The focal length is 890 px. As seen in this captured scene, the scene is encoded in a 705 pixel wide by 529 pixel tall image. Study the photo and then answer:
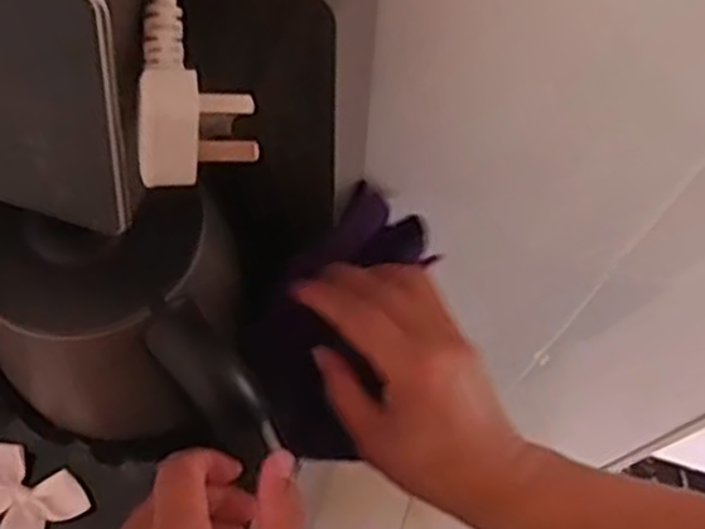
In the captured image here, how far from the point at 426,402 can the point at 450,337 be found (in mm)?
38

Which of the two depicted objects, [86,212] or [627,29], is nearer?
[86,212]

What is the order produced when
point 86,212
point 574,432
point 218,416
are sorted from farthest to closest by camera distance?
point 574,432 → point 218,416 → point 86,212

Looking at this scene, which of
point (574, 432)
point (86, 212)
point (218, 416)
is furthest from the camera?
point (574, 432)

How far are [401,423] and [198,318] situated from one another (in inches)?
4.32

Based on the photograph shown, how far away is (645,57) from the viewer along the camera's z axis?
0.43m

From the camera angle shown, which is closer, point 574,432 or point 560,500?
point 560,500

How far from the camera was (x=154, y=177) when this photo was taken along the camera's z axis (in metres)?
0.28

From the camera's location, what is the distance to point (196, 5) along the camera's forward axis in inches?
16.66

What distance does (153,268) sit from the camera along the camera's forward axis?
38.2cm

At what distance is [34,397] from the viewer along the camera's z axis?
460mm

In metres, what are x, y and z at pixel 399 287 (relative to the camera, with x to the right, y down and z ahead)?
(0.023, 0.012, 0.456)

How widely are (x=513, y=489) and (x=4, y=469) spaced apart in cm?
28.3

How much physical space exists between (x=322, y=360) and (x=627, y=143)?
0.657 feet

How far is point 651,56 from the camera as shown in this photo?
42.3cm

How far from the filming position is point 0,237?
1.243ft

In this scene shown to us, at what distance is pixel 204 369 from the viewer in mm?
382

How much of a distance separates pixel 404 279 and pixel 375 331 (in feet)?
0.14

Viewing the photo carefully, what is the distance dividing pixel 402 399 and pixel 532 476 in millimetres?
72

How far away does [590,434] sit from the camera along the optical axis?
2.266ft

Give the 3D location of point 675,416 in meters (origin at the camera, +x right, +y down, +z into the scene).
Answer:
(0.235, 0.112, 0.658)

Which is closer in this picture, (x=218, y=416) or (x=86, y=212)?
(x=86, y=212)

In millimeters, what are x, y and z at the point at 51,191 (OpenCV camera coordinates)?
(-106, -25, 312)
